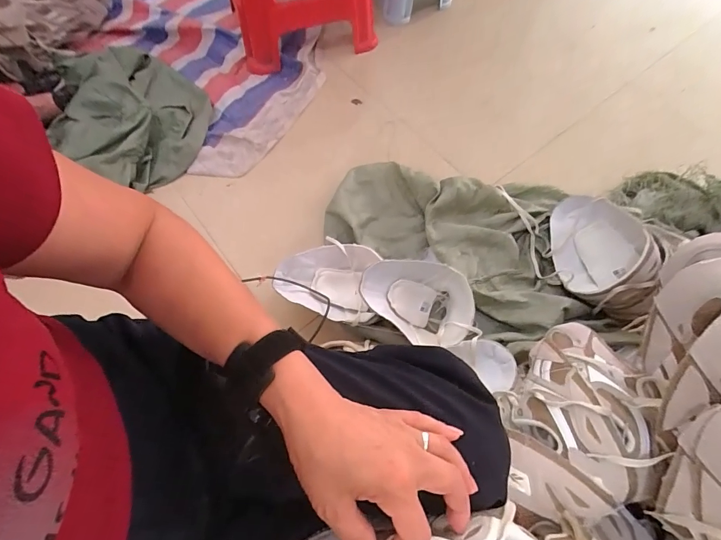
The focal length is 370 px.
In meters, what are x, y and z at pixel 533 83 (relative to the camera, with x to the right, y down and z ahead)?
(0.571, -0.623, 1.251)

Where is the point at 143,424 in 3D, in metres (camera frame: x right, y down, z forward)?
(-0.173, 0.123, 0.295)

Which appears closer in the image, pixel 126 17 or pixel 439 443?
pixel 439 443

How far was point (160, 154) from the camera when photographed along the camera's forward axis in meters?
0.833

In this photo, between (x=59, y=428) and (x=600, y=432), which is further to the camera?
(x=600, y=432)

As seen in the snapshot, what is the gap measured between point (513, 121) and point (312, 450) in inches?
52.26

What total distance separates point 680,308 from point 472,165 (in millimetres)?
1098

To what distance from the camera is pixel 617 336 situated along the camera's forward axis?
682 millimetres

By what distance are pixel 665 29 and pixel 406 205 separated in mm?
1058

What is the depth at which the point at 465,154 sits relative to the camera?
137.7 centimetres

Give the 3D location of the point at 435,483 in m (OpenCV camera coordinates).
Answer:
(0.051, 0.148, 0.269)

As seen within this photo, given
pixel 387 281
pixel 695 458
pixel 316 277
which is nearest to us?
pixel 695 458

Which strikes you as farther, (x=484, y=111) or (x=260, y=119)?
(x=484, y=111)

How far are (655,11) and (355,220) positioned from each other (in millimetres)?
1215

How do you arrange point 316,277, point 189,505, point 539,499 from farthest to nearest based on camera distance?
point 316,277 → point 539,499 → point 189,505

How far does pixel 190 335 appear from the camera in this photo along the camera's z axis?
10.92 inches

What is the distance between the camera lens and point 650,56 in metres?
1.153

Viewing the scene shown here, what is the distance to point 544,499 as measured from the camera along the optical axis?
40.8cm

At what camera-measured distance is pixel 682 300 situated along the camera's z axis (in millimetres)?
401

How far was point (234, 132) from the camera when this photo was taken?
0.899 m

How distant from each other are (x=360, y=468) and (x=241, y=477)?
0.391 ft

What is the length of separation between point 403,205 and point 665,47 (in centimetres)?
101.6

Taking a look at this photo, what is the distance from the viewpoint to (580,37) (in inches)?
48.12
